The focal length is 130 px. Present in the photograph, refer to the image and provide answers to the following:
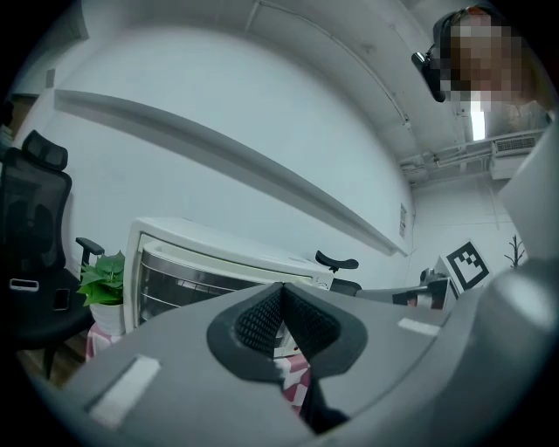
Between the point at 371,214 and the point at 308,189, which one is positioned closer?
the point at 308,189

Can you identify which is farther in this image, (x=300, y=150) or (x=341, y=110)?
(x=341, y=110)

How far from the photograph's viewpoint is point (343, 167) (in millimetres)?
1022

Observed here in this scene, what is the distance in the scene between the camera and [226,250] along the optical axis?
19.7 centimetres

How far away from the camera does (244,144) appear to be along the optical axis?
65.0 centimetres

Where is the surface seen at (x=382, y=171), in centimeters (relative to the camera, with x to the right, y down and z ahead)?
(132.7, -66.5, 142.6)

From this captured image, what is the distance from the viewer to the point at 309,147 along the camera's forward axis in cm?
85.7

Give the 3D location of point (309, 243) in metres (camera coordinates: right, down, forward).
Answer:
(0.219, 0.164, 0.998)

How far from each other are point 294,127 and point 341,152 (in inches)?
19.01

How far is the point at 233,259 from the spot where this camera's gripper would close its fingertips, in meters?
0.124

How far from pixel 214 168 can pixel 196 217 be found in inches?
12.34

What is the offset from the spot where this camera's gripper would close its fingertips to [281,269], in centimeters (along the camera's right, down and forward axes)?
(-0.7, 3.5, 12.8)

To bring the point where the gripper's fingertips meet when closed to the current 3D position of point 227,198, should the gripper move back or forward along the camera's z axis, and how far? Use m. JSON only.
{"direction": "forward", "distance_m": 0.635}

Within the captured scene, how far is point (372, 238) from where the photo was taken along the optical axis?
1.453 metres

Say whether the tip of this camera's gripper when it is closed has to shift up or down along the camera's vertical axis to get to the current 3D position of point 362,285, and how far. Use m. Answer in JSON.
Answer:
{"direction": "down", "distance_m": 0.708}

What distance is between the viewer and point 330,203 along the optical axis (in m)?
1.036

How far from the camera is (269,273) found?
22.8 centimetres

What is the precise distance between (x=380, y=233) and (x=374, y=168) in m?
0.779

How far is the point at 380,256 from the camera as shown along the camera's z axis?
5.124 feet

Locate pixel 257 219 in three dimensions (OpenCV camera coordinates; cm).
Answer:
(-15.1, -1.5, 82.2)

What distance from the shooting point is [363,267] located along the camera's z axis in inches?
53.05

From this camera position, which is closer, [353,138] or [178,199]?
[178,199]

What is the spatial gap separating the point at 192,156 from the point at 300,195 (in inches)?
30.19

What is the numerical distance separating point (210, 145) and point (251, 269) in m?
0.826

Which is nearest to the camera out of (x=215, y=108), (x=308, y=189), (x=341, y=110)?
(x=215, y=108)

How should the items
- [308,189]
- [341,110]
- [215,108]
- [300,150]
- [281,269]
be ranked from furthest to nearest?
[341,110], [308,189], [300,150], [215,108], [281,269]

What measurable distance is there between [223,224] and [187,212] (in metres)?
0.215
